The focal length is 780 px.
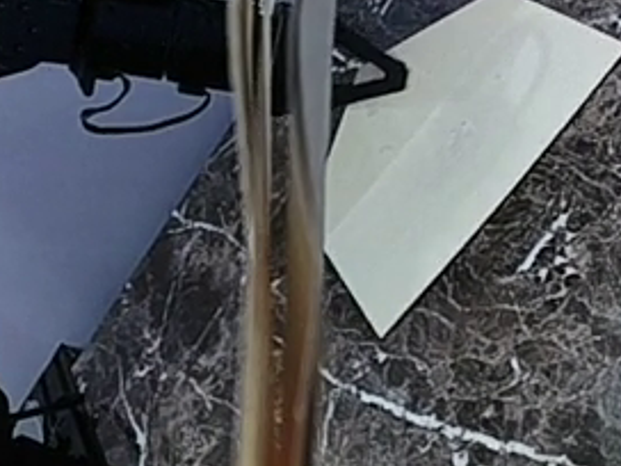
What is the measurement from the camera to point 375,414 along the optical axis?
42.5 centimetres

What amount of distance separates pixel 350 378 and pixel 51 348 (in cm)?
44.5

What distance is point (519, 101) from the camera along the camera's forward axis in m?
0.457

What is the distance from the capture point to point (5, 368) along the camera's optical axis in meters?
0.769

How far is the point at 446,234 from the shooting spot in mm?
453

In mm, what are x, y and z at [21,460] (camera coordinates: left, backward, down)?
(223, -568, 181)

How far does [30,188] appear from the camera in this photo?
72.3cm

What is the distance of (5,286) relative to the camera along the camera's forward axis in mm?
742

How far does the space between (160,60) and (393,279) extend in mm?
189

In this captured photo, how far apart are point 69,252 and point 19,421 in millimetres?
185

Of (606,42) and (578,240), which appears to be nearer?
(578,240)

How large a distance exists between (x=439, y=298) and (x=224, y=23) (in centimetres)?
20.0

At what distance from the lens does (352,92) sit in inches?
21.67

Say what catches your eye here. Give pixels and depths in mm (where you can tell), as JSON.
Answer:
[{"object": "letter", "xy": [284, 311]}, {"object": "envelope", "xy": [444, 149], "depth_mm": 490}]

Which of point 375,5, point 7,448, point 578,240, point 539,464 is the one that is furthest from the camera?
point 375,5

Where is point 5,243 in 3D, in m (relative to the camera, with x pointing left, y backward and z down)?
(0.298, -0.729, 0.013)

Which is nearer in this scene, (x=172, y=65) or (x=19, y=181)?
(x=172, y=65)

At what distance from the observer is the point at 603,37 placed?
0.426 m
